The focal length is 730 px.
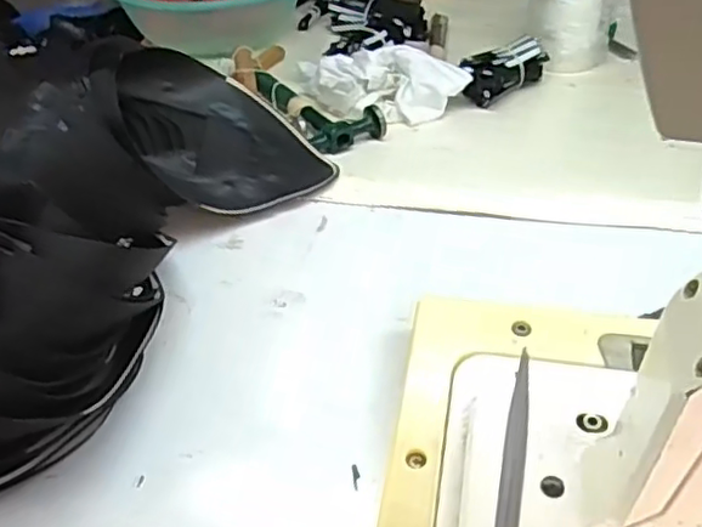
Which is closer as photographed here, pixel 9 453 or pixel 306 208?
pixel 9 453

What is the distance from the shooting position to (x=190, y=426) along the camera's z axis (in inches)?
17.86

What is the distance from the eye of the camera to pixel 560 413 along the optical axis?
416 mm

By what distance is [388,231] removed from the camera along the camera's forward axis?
0.609 metres

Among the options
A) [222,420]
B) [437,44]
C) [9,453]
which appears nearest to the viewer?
[9,453]

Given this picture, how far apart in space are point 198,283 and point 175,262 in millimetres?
31

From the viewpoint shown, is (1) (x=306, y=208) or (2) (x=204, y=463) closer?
(2) (x=204, y=463)

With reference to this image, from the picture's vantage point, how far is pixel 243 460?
43.7 cm

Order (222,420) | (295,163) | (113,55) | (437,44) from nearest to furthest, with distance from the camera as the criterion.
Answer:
(222,420), (113,55), (295,163), (437,44)

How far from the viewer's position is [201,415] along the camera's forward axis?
461 millimetres

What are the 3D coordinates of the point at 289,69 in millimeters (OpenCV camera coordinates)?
(-91, -288, 1088)

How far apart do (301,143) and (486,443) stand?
382mm

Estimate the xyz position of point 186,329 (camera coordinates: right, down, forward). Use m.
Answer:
(-0.117, 0.047, 0.521)

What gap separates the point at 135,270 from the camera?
49.3 centimetres

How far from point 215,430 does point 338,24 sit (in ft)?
2.724

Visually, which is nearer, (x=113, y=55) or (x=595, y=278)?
(x=595, y=278)

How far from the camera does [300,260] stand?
1.921ft

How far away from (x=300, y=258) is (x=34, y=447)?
0.248 m

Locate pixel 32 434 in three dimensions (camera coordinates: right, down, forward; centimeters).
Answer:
(-18.0, 9.6, 41.2)

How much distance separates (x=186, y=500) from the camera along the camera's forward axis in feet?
1.364

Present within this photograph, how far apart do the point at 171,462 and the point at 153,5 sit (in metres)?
0.823

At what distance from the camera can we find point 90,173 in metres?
0.517

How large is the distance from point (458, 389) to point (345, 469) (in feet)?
0.270
